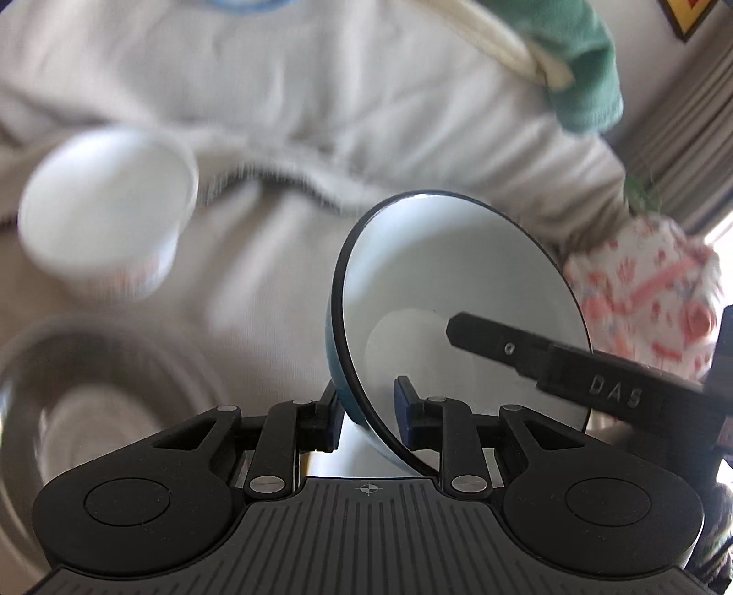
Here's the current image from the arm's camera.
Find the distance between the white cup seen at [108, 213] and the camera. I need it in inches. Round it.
10
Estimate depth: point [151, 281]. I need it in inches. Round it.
9
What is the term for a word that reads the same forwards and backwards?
A palindrome
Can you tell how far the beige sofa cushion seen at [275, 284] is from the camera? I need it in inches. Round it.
12
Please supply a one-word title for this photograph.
Bowls
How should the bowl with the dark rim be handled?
Grip the rim gently and securely.
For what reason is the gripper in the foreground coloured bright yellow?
The gripper in the foreground is black rather than bright yellow.
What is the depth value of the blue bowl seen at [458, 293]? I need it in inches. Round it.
7
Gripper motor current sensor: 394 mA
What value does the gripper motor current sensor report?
394 mA
